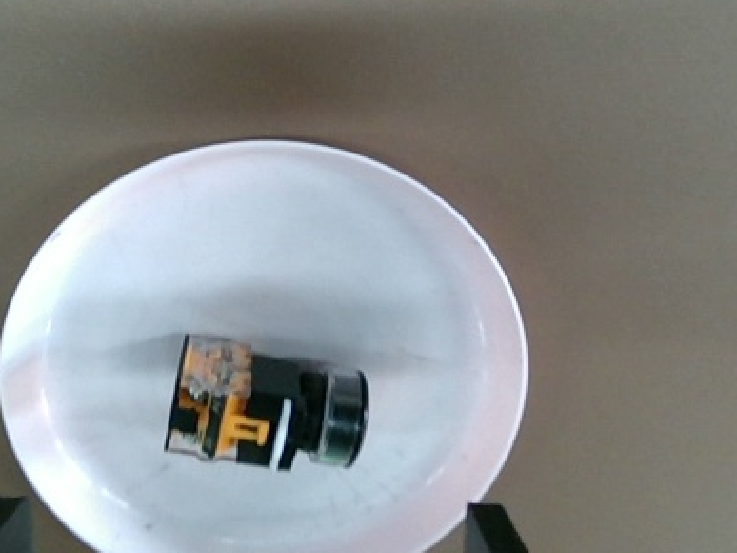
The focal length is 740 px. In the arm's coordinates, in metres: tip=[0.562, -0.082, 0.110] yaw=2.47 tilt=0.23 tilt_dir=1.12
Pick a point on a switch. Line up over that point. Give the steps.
Switch: pixel (261, 407)
Spot straight below the gripper: (254, 314)
Error right in the picture ≈ 0.001 m
Error up in the picture ≈ -0.019 m
Picture right, in the arm's axes = (cos(yaw), sin(yaw)) = (cos(2.47), sin(2.47)) = (-0.783, 0.622)
Picture up, in the arm's axes = (-sin(yaw), cos(yaw)) = (-0.622, -0.783)
Move = error right × picture right + error up × picture up = 0.001 × (-0.783, 0.622) + (-0.019) × (-0.622, -0.783) = (0.011, 0.015) m
New position = tip + move = (0.562, -0.082) + (0.011, 0.015) = (0.573, -0.067) m
Length of the move = √(0.011² + 0.015²) = 0.019 m
Lined up before the move (within 0.02 m)? 0.019 < 0.02, so yes
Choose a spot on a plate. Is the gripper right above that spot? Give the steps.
Plate: pixel (261, 220)
Spot straight below the gripper: (254, 314)
Error right in the picture ≈ 0.003 m
Error up in the picture ≈ 0.036 m
Picture right, in the arm's axes = (cos(yaw), sin(yaw)) = (cos(2.47), sin(2.47)) = (-0.783, 0.622)
Picture up, in the arm's axes = (-sin(yaw), cos(yaw)) = (-0.622, -0.783)
Move = error right × picture right + error up × picture up = 0.003 × (-0.783, 0.622) + 0.036 × (-0.622, -0.783) = (-0.025, -0.026) m
New position = tip + move = (0.562, -0.082) + (-0.025, -0.026) = (0.537, -0.108) m
Length of the move = √((-0.025)² + (-0.026)²) = 0.036 m
Lined up (within 0.02 m)? 0.036 ≥ 0.02, so no
